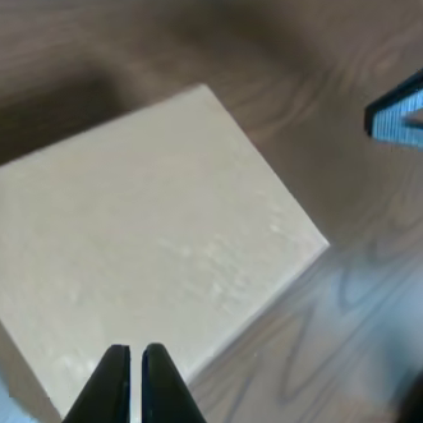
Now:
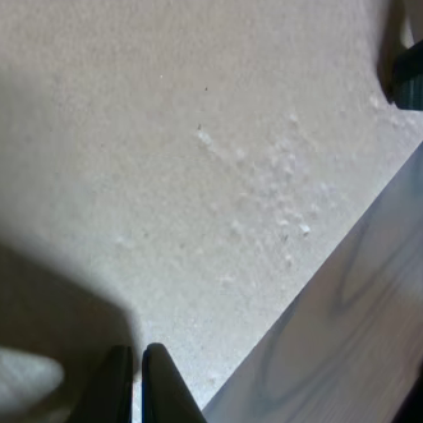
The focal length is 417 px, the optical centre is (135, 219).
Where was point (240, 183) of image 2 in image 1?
[172, 278]
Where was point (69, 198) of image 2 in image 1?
[93, 277]
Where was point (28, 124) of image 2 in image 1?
[80, 247]
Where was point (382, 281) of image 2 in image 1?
[324, 377]
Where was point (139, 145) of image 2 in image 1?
[124, 258]
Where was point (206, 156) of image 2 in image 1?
[154, 264]
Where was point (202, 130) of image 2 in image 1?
[153, 253]
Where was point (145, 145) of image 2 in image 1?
[126, 258]
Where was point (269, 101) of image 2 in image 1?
[187, 241]
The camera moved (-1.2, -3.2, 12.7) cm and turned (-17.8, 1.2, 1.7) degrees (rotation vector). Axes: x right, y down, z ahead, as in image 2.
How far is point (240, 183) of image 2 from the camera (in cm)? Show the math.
Same point in image 1: (172, 278)
Lens distortion: small
Corrected for the turn = (172, 278) rotated by (17.8, -1.2, -1.7) degrees = (163, 146)
Shift in x = 163 - 240 = -77 px
Pixels from centre = 163 - 135 = 28 px
Depth = (focal length * move right - pixels from centre * move ahead) / shift = (417 * (-1.2) - 28 * 12.7) / (-77) = (-500.4 - 355.6) / (-77) = -856 / (-77) = 11.1 cm
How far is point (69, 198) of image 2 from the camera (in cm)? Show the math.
Same point in image 1: (93, 277)
Lens distortion: small
Corrected for the turn = (93, 277) rotated by (17.8, -1.2, -1.7) degrees = (84, 148)
Shift in y = 148 - 198 = -50 px
Pixels from centre = 148 - 219 = -71 px
Depth = (focal length * move down - pixels from centre * move ahead) / shift = (417 * (-3.2) - (-71) * 12.7) / (-50) = (-1334.4 - (-901.7)) / (-50) = -432.7 / (-50) = 8.7 cm
